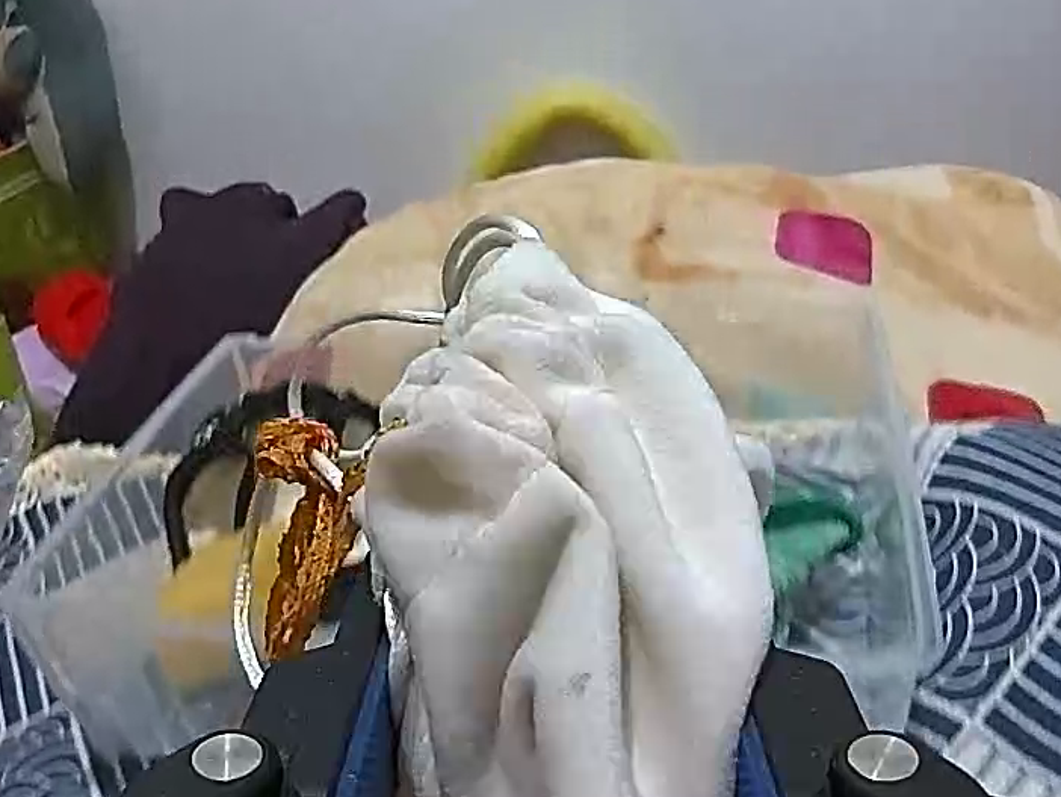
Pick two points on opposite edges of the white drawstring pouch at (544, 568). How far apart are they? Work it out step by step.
Real size ≈ 3.9 cm
Opposite edges: (390, 593), (761, 533)
Apparent size = √((761 − 390)² + (593 − 533)²) = 376 px
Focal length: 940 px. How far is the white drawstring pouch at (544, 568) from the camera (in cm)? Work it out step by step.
Depth = focal length × real size ÷ apparent size = 940 × 3.9 ÷ 376 = 9.8 cm
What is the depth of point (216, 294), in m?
0.820
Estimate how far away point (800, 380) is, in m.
0.335
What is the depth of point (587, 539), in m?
0.093
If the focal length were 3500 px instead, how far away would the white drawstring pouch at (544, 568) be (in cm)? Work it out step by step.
Depth = focal length × real size ÷ apparent size = 3500 × 3.9 ÷ 376 = 36.3 cm
